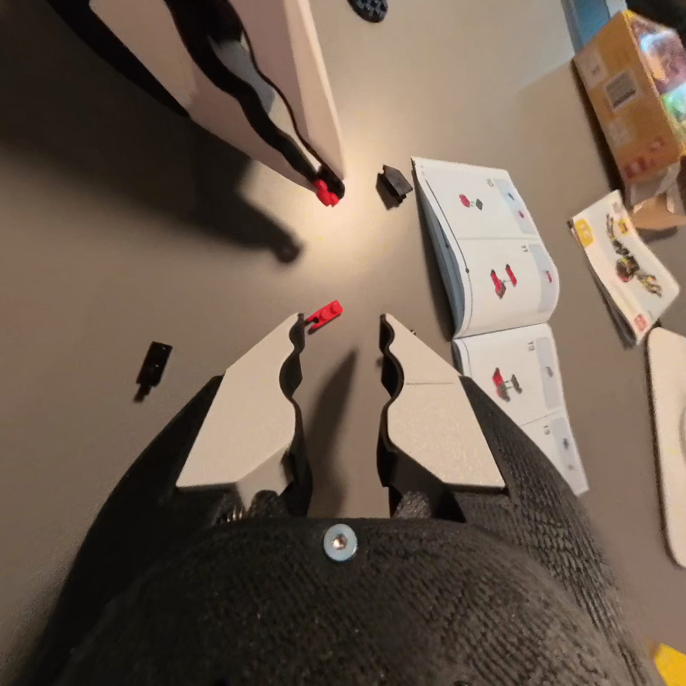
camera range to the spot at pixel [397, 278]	18.7 centimeters
